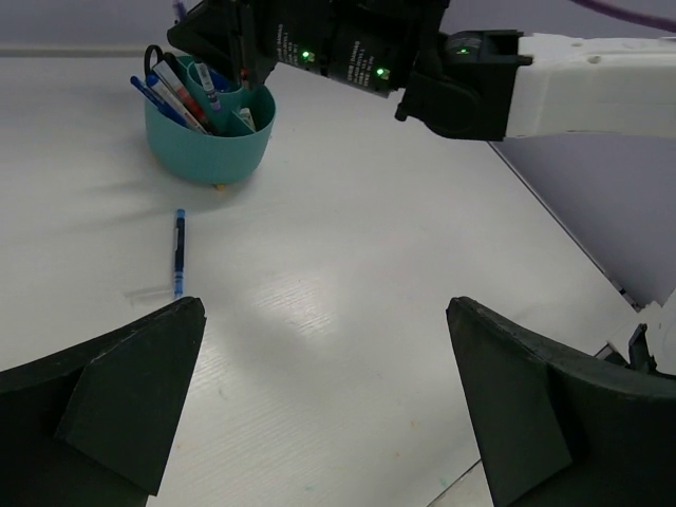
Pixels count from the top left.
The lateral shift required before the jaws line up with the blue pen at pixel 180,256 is 16.6 cm left.
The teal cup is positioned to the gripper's left.
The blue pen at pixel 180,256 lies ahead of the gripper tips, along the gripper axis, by 20.1 cm.
